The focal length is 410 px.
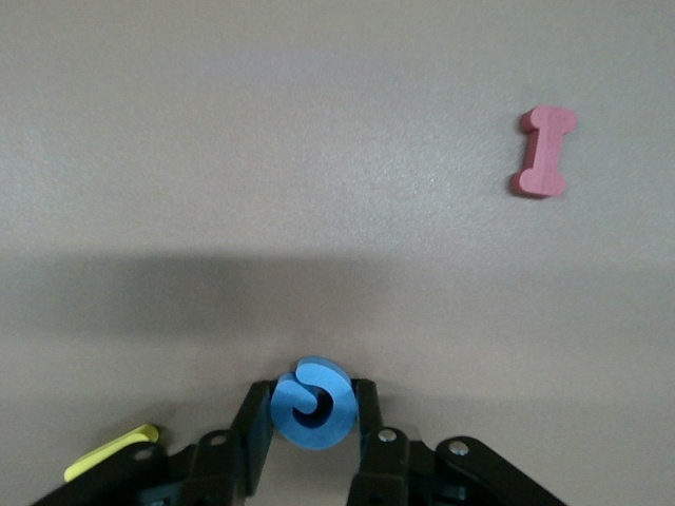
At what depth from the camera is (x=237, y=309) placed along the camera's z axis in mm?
156

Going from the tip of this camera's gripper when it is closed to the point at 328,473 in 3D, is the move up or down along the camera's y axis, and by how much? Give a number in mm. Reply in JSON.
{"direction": "down", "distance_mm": 27}

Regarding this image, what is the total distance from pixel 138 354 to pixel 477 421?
0.441 ft

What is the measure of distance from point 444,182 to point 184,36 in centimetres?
11.2

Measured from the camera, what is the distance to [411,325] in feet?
0.518

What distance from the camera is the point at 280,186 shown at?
15.4cm

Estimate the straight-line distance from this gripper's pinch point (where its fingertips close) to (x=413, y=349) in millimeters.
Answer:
46

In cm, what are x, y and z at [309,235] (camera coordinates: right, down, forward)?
(-1.1, -0.7, 15.5)

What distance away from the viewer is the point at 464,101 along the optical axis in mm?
154

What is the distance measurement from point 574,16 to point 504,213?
7.9cm

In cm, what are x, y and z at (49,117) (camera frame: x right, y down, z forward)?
(-10.9, -5.1, 15.1)

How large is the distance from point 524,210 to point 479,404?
7.8 cm

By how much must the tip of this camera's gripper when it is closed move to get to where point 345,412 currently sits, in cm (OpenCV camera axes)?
(1.3, -0.1, -1.4)

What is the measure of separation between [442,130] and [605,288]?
0.293 ft

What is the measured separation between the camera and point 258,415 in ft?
0.452

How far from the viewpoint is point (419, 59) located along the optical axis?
0.153 m

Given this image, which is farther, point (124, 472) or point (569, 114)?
point (569, 114)

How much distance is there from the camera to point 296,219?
155mm

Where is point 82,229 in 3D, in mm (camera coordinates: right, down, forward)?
(-97, -10, 153)

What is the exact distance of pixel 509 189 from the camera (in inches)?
6.16

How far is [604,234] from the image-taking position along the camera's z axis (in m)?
0.158

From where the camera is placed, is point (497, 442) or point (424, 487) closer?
point (424, 487)

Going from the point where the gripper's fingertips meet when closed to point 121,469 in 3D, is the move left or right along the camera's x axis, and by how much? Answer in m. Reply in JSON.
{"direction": "left", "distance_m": 0.044}

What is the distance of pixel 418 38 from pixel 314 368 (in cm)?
12.9

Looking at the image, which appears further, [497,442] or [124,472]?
[497,442]
